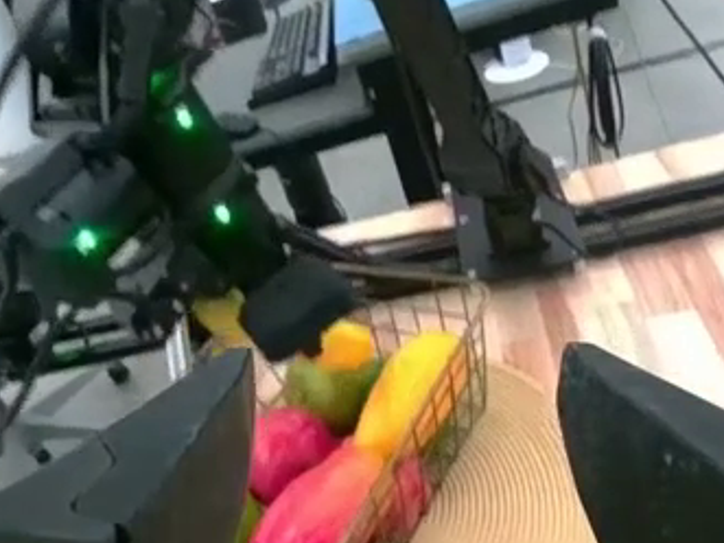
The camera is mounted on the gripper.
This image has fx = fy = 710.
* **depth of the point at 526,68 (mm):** 3174
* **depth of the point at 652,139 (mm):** 2583
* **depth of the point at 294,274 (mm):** 402
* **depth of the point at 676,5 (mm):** 3485
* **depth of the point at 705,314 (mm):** 639
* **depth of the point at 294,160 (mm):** 1129
